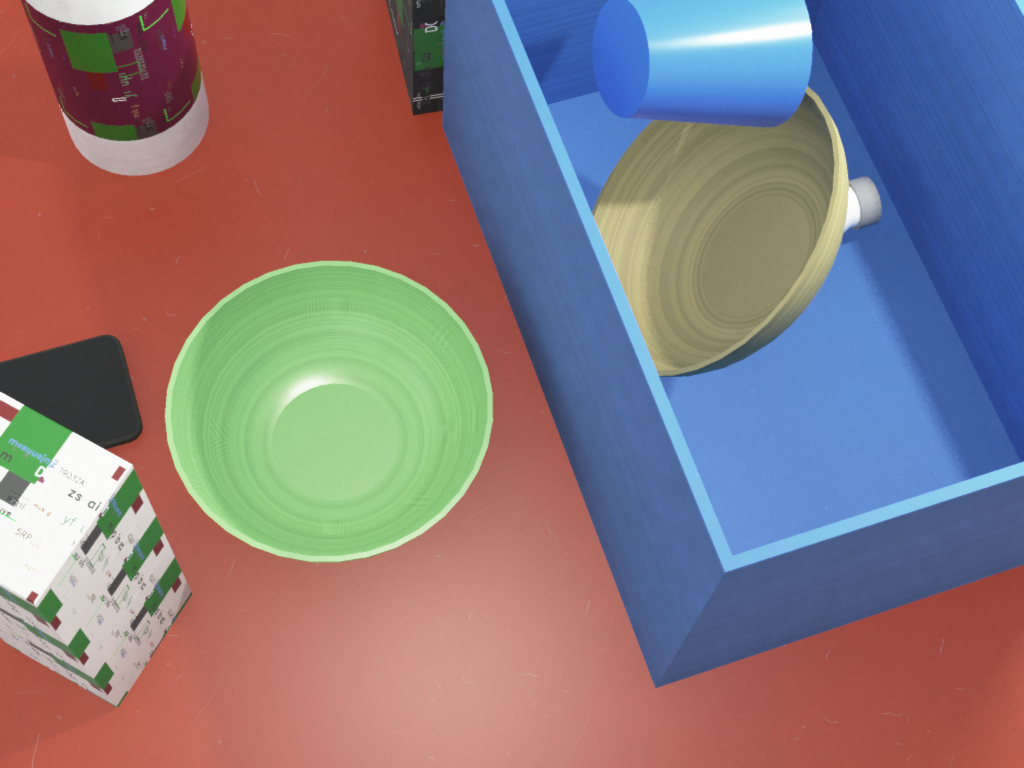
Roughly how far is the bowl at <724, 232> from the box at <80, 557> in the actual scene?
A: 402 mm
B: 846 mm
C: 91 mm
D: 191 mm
A

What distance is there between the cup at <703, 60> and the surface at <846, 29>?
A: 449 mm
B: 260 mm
B

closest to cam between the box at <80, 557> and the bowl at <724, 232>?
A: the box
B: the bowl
A

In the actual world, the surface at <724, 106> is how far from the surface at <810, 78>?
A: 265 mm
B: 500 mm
A

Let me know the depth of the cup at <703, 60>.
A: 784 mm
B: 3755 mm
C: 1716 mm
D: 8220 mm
A

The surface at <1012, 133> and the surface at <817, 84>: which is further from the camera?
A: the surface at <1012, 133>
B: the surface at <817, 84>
B

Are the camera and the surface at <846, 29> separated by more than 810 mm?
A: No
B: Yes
B

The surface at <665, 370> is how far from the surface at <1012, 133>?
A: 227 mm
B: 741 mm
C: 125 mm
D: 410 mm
A

